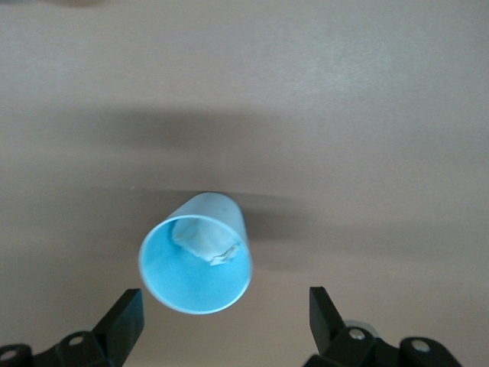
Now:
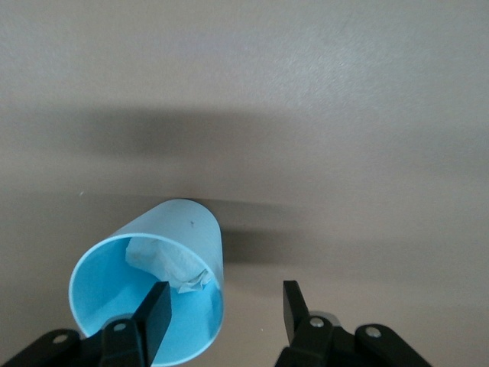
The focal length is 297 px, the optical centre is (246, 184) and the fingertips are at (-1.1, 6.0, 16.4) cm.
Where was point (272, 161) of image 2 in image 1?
[282, 159]
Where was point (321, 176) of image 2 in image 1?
[324, 170]
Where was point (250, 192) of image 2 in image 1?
[265, 185]
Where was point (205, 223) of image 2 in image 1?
[232, 210]
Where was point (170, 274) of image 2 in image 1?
[204, 250]
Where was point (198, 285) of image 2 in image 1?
[227, 259]
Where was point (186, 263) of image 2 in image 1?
[219, 242]
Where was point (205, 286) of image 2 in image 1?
[232, 259]
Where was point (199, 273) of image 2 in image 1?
[227, 249]
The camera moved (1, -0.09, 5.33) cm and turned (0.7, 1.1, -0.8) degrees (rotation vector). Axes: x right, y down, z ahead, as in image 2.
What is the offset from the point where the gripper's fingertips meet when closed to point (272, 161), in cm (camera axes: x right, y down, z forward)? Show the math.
In image 1: (282, 159)
Lens distortion: small
Without the rotation = (282, 159) rotated by (-0.7, -1.1, 0.8) degrees = (277, 163)
Parallax in x = 277 - 272 = 5 px, too small to triangulate
Depth by eye ≈ 20.1 cm
Right of the camera = (x - centre x) * depth / focal length = (272 - 246) * 20.1 / 297 = 1.8 cm
Down from the camera = (y - centre y) * depth / focal length = (161 - 184) * 20.1 / 297 = -1.6 cm
Offset = (right, down, depth) - fingertips = (1.8, -1.6, 20.1) - (-1.1, 6.0, 16.4) = (2.9, -7.6, 3.7) cm
Between the fingers? no
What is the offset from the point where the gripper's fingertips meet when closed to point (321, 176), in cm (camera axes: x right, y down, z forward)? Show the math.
In image 1: (324, 170)
Lens distortion: small
Without the rotation = (324, 170) rotated by (-0.7, -1.1, 0.8) degrees = (318, 175)
Parallax in x = 318 - 321 = -3 px, too small to triangulate
Depth by eye ≈ 20.3 cm
Right of the camera = (x - centre x) * depth / focal length = (321 - 246) * 20.3 / 297 = 5.1 cm
Down from the camera = (y - centre y) * depth / focal length = (176 - 184) * 20.3 / 297 = -0.5 cm
Offset = (right, down, depth) - fingertips = (5.1, -0.5, 20.3) - (-1.1, 6.0, 16.4) = (6.2, -6.5, 3.9) cm
Between the fingers? no
